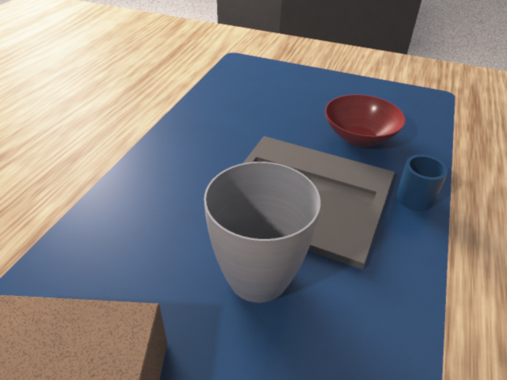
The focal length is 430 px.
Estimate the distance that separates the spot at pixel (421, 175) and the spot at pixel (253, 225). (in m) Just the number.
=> 0.20
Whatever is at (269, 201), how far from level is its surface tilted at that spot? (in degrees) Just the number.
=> 82
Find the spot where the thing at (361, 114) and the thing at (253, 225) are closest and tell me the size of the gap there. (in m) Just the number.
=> 0.16
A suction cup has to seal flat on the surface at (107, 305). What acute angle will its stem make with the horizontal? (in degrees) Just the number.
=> 89
